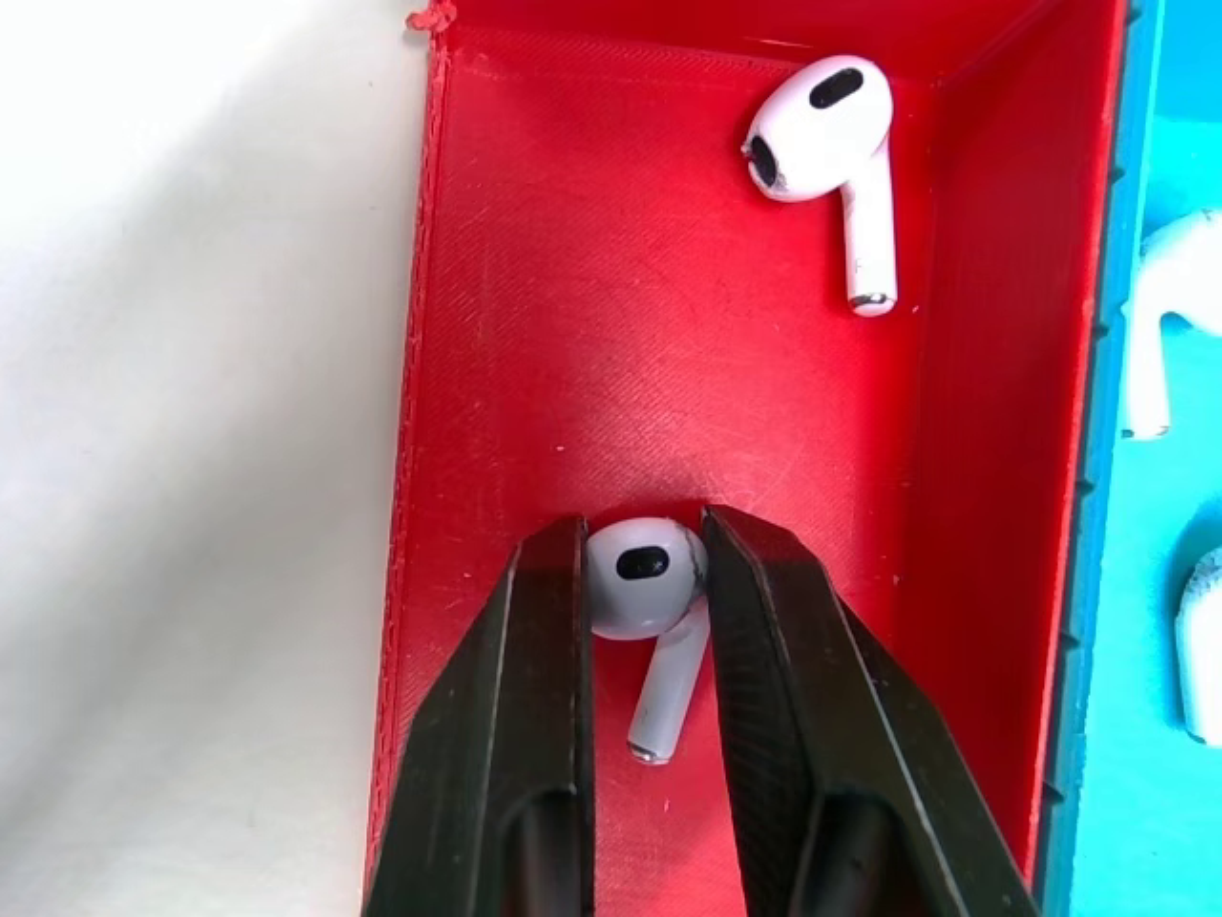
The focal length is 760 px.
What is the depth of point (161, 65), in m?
0.104
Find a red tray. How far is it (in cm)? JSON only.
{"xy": [497, 285], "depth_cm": 10.6}
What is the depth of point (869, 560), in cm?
11.2
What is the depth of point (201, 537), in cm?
10.6
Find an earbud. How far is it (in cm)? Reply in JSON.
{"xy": [634, 577], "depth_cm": 9.4}
